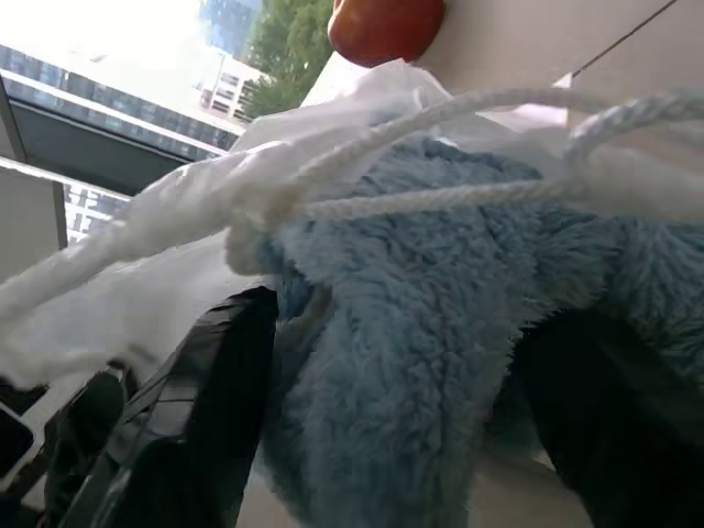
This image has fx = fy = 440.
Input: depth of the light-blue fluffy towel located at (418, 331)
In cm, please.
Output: 6.3 cm.
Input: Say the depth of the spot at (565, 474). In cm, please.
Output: 6.9 cm.
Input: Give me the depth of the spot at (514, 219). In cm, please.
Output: 7.0 cm.
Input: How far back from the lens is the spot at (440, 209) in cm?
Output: 6.8 cm.
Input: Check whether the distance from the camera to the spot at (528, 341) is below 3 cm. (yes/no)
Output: No.
